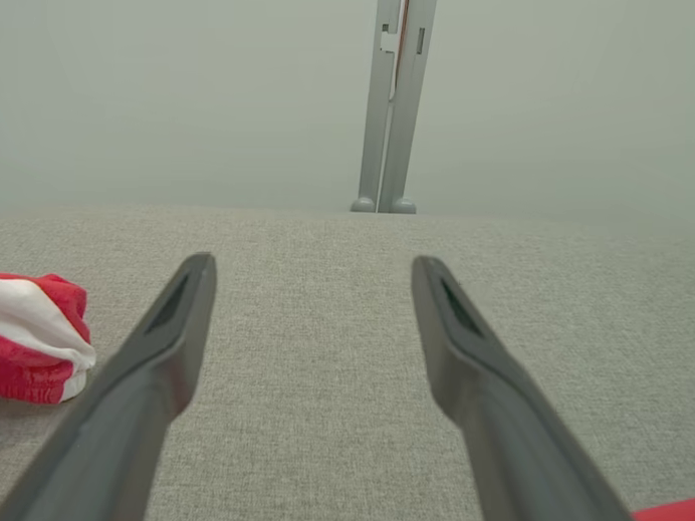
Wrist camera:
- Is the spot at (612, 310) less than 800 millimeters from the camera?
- yes
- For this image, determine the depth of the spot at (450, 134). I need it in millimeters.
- approx. 775 millimeters
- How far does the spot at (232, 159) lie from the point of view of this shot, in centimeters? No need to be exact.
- approx. 75 centimeters
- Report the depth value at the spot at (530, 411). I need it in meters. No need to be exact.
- approx. 0.07 meters
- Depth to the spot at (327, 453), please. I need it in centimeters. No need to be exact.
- approx. 23 centimeters
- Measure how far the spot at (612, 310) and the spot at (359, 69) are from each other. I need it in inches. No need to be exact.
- approx. 20 inches
